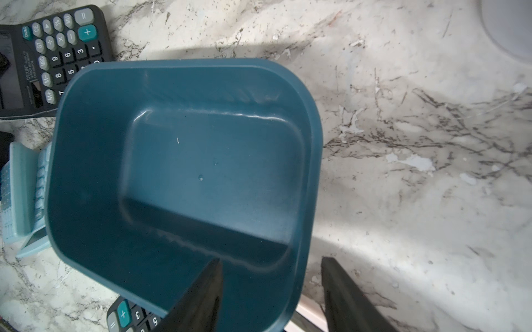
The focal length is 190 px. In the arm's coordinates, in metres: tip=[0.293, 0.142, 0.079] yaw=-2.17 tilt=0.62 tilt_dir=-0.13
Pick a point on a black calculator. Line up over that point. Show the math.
Black calculator: at (48, 47)
Going straight down, the gripper lands at: (293, 234)
Offset right in the image ≈ -0.304 m
Offset up in the image ≈ 0.198 m
Image right, in the arm's axes = (cos(yaw), sin(yaw)) = (cos(-2.17), sin(-2.17)) = (-0.564, -0.826)
Image up, in the arm's axes = (-sin(yaw), cos(yaw)) = (0.826, -0.564)
Move = offset right · image right + offset up · image up = -0.304 · (-0.564, -0.826) + 0.198 · (0.826, -0.564) = (0.335, 0.139) m
Target = tip + move = (0.293, 0.142) + (0.335, 0.139) = (0.628, 0.281) m
Length of the move = √(0.335² + 0.139²) = 0.363 m
Already lined up (within 0.02 m)? 0.363 ≥ 0.02, so no
